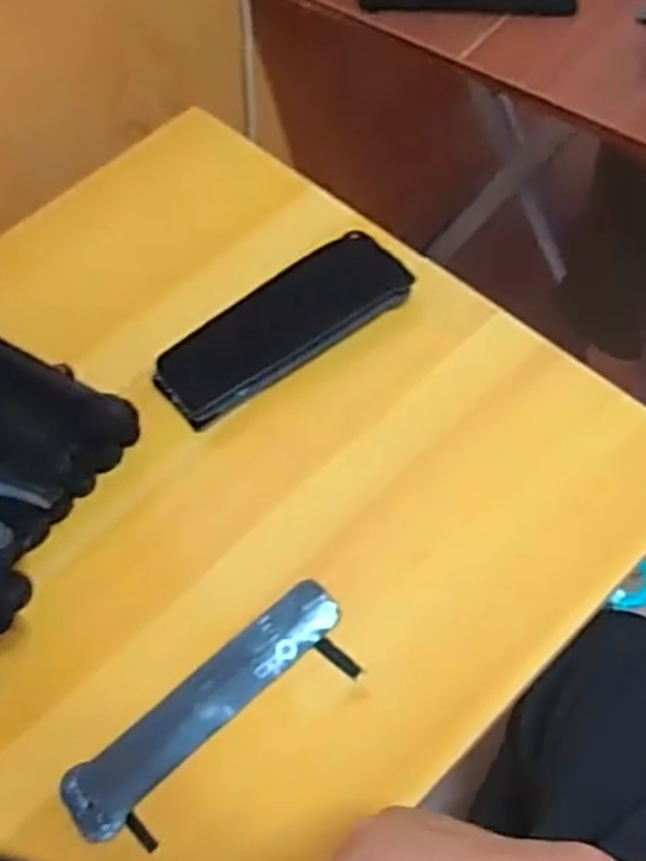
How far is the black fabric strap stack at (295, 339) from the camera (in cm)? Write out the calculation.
Opposite edges: (164, 398), (392, 254)
True size: about 20.4 cm
Apparent size = sqrt((392 - 164)^2 + (398 - 254)^2) = 270 px
Focal length: about 840 px
Distance = focal length * true size / apparent size = 840 * 20.4 / 270 = 63.5 cm
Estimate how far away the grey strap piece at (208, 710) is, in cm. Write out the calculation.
Opposite edges: (76, 831), (340, 616)
True size: about 21.3 cm
Apparent size = sqrt((340 - 76)^2 + (831 - 616)^2) = 340 px
Distance = focal length * true size / apparent size = 840 * 21.3 / 340 = 52.6 cm
